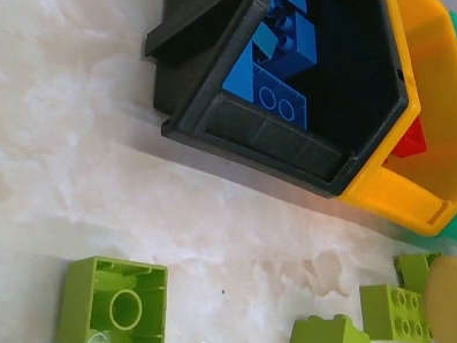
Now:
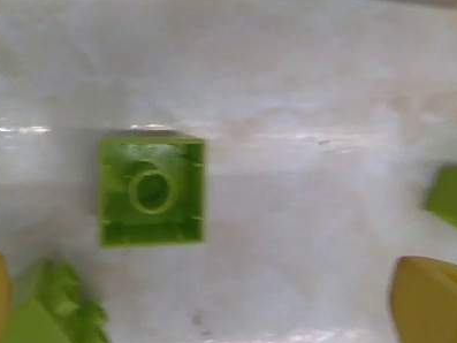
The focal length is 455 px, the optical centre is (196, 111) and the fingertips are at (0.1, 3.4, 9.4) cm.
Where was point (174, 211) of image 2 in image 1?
[141, 329]
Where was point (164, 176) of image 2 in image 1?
[135, 296]
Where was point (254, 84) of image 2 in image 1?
[179, 237]
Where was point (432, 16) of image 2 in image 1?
[280, 206]
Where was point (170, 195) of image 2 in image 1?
[139, 314]
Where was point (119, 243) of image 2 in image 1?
out of view
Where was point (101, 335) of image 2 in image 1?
out of view
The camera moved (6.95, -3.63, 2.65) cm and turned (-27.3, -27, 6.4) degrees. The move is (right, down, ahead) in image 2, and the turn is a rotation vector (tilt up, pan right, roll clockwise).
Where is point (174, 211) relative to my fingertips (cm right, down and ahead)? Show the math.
Same point in image 1: (141, 329)
Lens distortion: small
Without the rotation = (141, 329) rotated by (27.3, 27, -6.4) degrees = (373, 92)
Parallax in x = 373 - 174 = 199 px
Pixels from centre = 373 - 196 = 177 px
Depth = (focal length · move right - pixels from centre · move ahead) / parallax = (455 · 6.95 - 177 · 2.65) / 199 = (3162.25 - 469.05) / 199 = 2693.2 / 199 = 13.5 cm
Right of the camera = (x - centre x) · depth / focal length = (174 - 196) · 13.5 / 455 = -0.7 cm
Down from the camera = (y - centre y) · depth / focal length = (211 - 111) · 13.5 / 455 = 3.0 cm
Offset = (right, down, depth) - fingertips = (-0.7, 3.0, 13.5) - (0.1, 3.4, 9.4) = (-0.8, -0.4, 4.1) cm
Would the fingertips close on that exact spot? no
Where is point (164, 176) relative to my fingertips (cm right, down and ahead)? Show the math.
Same point in image 1: (135, 296)
Lens distortion: small
Without the rotation = (135, 296) rotated by (27.3, 27, -6.4) degrees = (365, 63)
Parallax in x = 365 - 164 = 201 px
Pixels from centre = 365 - 196 = 169 px
Depth = (focal length · move right - pixels from centre · move ahead) / parallax = (455 · 6.95 - 169 · 2.65) / 201 = (3162.25 - 447.85) / 201 = 2714.4 / 201 = 13.5 cm
Right of the camera = (x - centre x) · depth / focal length = (164 - 196) · 13.5 / 455 = -0.9 cm
Down from the camera = (y - centre y) · depth / focal length = (176 - 111) · 13.5 / 455 = 1.9 cm
Offset = (right, down, depth) - fingertips = (-0.9, 1.9, 13.5) - (0.1, 3.4, 9.4) = (-1.0, -1.5, 4.1) cm
Would the fingertips close on that exact spot? no
